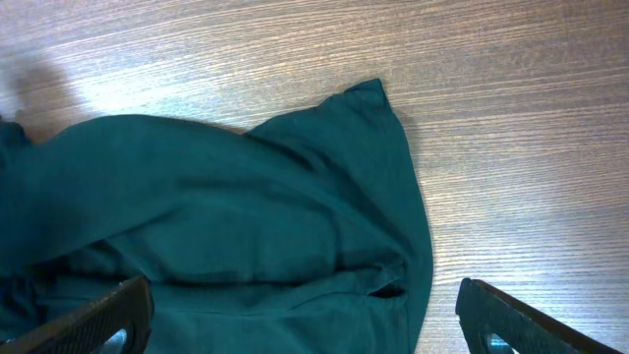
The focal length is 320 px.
The range from the camera to the spot at pixel column 31, row 252 is 30.9 cm.
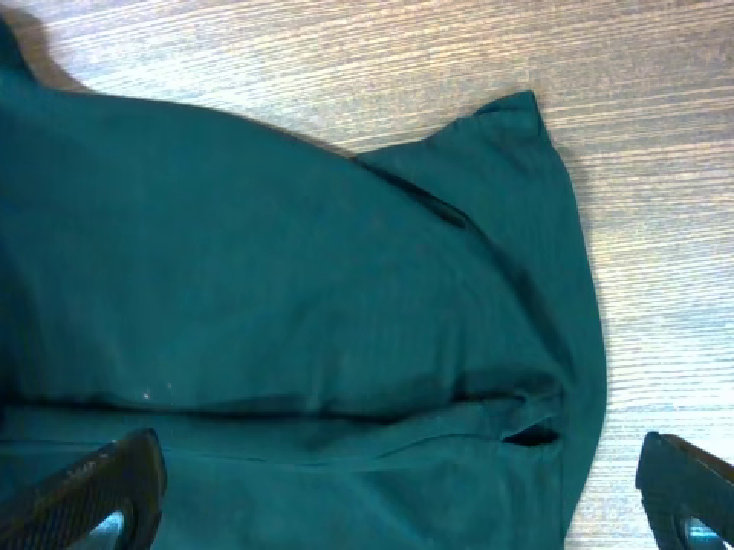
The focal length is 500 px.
The range from the camera to the spot at pixel column 181, row 381 is 32.6 cm.
